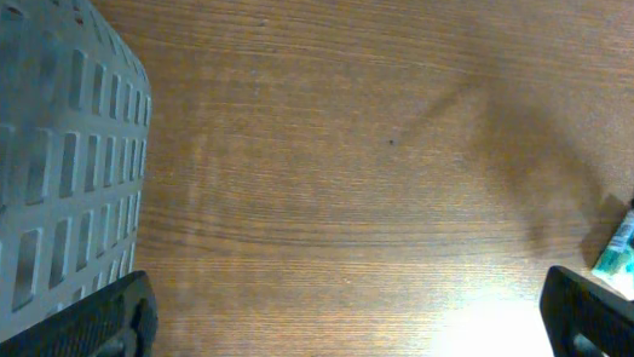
**How far do the fingertips need to slide left or right to match up with the grey slotted basket at <57, 90>?
1) 11 cm right 2) 11 cm left**
2)

**How much does the wrist need to advance for the fingertips to be even with the grey slotted basket at <57, 90>?
1) 15 cm 2) 7 cm 3) 10 cm 4) 5 cm**
2)

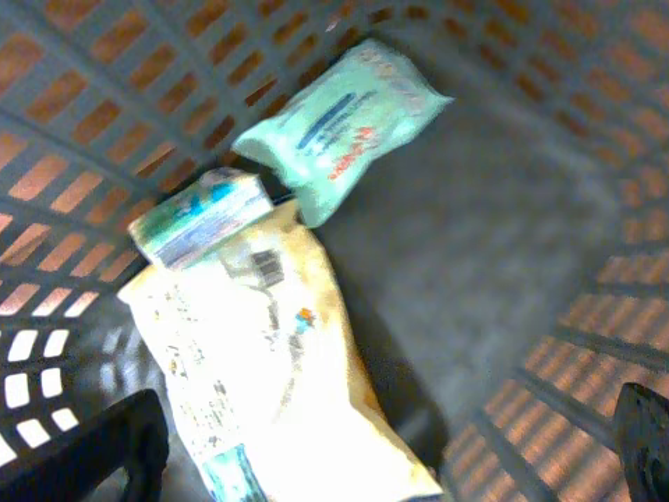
**How far do the fingertips need to slide left or right to match up with the grey slotted plastic basket at <108, 91>?
1) 13 cm left 2) 13 cm right**
1)

**How much does the wrist need to advance for the fingertips to be even with the grey slotted plastic basket at <108, 91>?
1) 14 cm 2) 9 cm**
1)

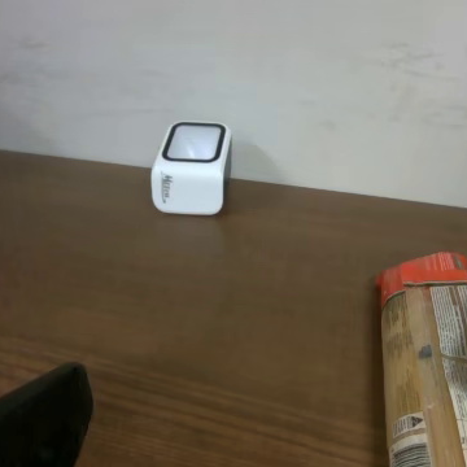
**How far do the fingertips need to slide left or right to match up with the orange-topped packet at <446, 432>?
1) 8 cm right 2) 8 cm left**
1)

**How much does the wrist need to advance for the fingertips to be even with the orange-topped packet at <446, 432>?
1) 1 cm 2) 2 cm 3) 10 cm 4) 5 cm**
3)

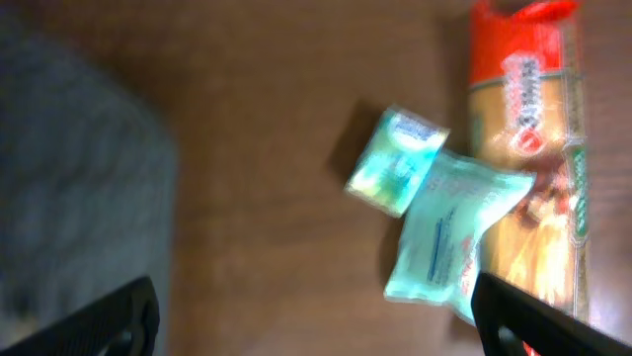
**How far do the fingertips need to slide left or right to match up with the pale green pack at <468, 194>?
1) 12 cm left 2) 12 cm right**
2)

**How much does the wrist need to advance for the fingertips to be even with the pale green pack at <468, 194>?
1) 14 cm 2) 21 cm 3) 10 cm**
1)

